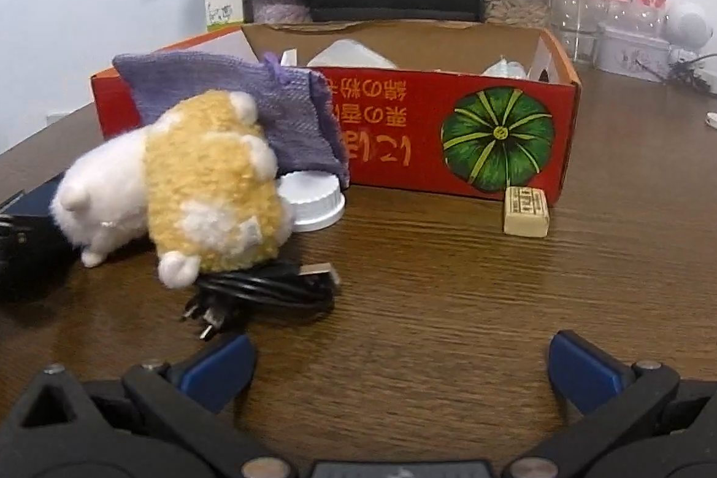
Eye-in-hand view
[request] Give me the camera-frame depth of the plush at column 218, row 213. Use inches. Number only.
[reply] 6.1
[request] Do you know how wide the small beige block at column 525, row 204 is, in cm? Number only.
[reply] 2.3
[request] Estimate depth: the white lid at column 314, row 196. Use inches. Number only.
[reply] 8.9
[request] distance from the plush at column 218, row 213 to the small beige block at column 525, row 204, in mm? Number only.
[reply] 148
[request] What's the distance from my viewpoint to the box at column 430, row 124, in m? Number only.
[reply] 0.235
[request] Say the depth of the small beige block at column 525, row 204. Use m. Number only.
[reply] 0.228
